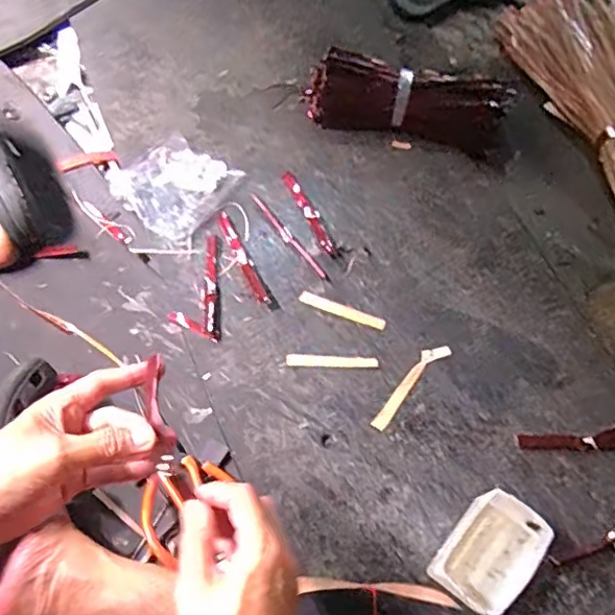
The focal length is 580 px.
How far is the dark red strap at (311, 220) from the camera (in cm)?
73.1
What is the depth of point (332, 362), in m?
0.648
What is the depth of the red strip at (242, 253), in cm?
70.5
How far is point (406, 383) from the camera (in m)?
0.635
